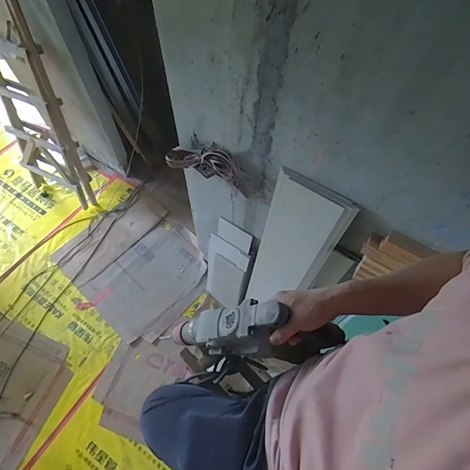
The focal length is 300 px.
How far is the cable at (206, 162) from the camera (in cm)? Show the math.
Opposite edges: (166, 154), (238, 171)
Real size ≈ 31.8 cm
Apparent size = √((238 - 166)² + (171 - 154)²) = 74 px
Distance from the camera = focal length · real size / apparent size = 300 · 31.8 / 74 = 128.9 cm
